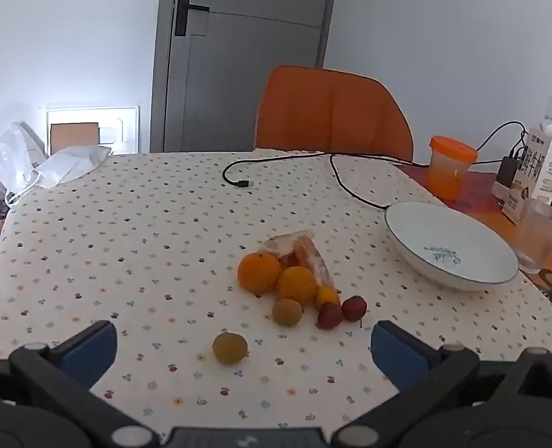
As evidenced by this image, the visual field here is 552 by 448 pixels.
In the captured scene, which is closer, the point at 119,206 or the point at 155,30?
the point at 119,206

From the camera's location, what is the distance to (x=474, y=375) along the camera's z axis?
3.21 inches

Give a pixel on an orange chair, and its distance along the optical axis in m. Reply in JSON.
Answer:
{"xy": [332, 114], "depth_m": 1.029}

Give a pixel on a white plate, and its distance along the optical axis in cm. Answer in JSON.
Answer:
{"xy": [451, 244], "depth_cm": 53.2}

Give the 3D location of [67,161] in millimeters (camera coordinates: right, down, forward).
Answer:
(-315, -97, 522)

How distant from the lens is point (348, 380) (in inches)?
11.91

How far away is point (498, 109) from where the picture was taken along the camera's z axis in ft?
3.34

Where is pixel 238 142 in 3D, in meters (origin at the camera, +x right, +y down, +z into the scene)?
(-0.197, -0.433, 2.022)

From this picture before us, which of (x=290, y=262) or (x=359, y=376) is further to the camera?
(x=290, y=262)

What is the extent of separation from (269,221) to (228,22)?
152.6 cm

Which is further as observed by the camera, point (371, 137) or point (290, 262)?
point (371, 137)

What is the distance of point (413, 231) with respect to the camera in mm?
533

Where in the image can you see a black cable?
[283,158]

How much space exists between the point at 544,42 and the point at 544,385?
45.69 inches

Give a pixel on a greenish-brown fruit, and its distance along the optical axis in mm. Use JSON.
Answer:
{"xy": [287, 311], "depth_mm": 343}

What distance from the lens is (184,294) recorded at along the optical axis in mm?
363

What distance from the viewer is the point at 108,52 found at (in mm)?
1545

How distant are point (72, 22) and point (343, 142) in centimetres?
134.3

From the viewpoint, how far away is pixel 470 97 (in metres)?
1.12

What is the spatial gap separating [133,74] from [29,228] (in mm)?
1483

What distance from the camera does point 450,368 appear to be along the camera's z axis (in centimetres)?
8.2
